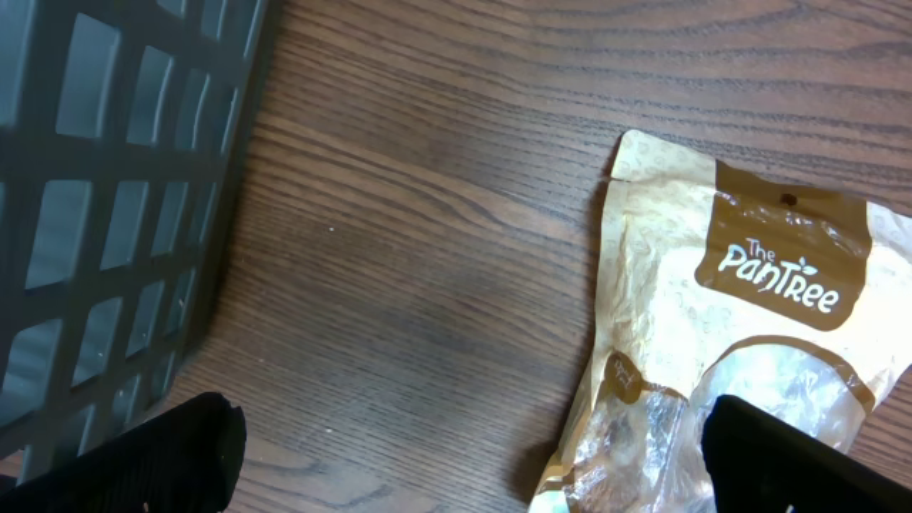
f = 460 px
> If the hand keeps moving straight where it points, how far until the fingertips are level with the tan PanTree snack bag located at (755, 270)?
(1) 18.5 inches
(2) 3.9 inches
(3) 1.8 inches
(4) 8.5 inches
2
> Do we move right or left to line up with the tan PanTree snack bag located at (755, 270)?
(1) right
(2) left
1
